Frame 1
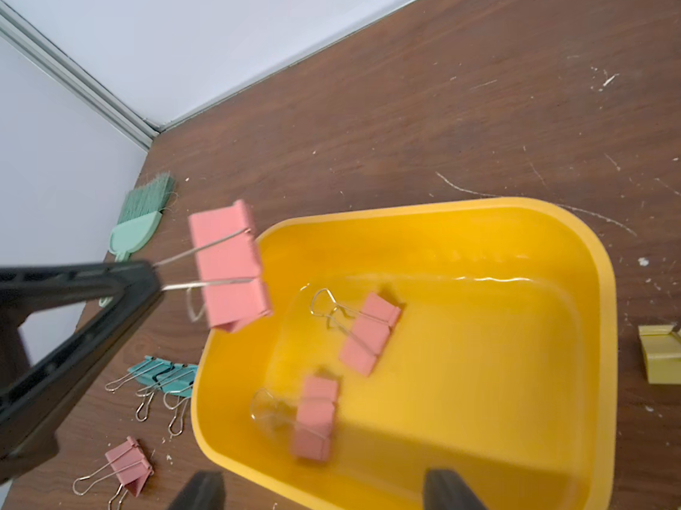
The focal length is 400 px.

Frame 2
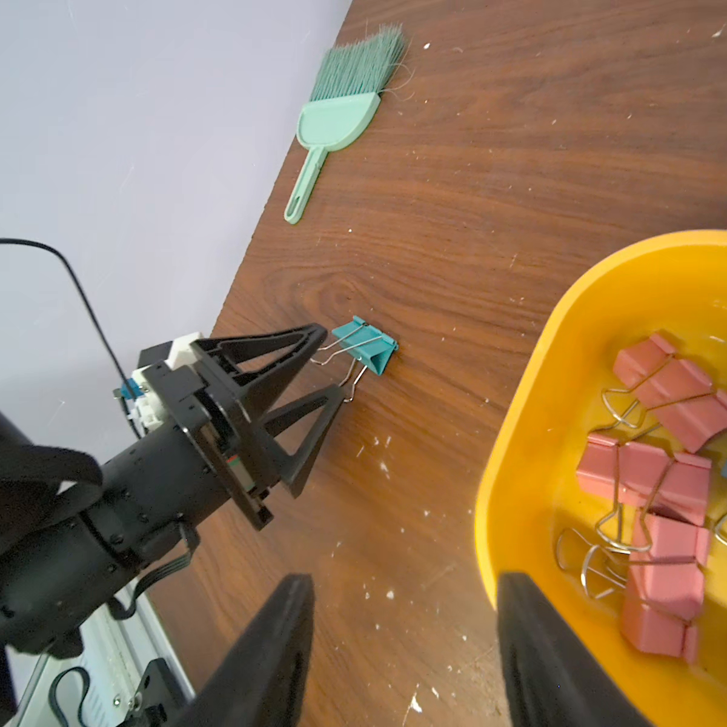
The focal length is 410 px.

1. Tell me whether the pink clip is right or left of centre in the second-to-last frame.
left
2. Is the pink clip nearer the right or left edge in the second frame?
right
